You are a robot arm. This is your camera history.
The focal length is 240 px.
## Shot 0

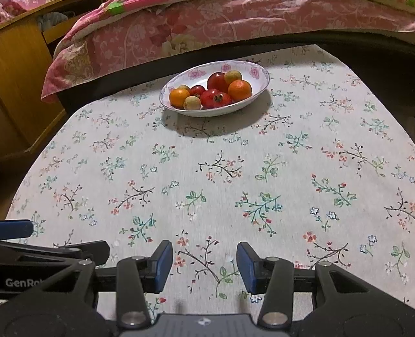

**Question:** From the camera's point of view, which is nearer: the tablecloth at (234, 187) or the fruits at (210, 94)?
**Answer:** The tablecloth.

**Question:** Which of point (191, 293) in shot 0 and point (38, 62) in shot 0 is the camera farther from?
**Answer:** Point (38, 62) in shot 0.

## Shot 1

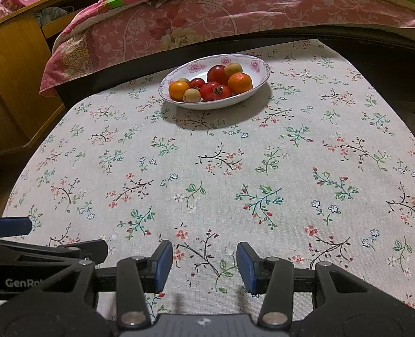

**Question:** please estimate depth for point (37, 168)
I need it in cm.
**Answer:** Approximately 36.6 centimeters.

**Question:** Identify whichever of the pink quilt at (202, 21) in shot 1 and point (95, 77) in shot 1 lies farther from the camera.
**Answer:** Point (95, 77) in shot 1.

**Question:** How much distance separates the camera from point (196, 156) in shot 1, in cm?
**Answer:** Approximately 29.7 centimeters.

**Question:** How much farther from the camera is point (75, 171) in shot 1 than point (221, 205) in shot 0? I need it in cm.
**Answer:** 8.2 centimeters.

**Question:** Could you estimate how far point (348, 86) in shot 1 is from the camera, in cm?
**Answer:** Approximately 33.8 centimeters.

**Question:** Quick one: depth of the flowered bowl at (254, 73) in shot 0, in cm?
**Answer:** Approximately 40.3 centimeters.

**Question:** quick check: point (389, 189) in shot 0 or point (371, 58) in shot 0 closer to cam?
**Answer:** Point (389, 189) in shot 0.

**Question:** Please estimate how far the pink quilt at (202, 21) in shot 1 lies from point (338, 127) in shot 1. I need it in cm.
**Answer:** Approximately 33.6 centimeters.

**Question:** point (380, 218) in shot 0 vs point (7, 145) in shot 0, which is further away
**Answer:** Point (7, 145) in shot 0.

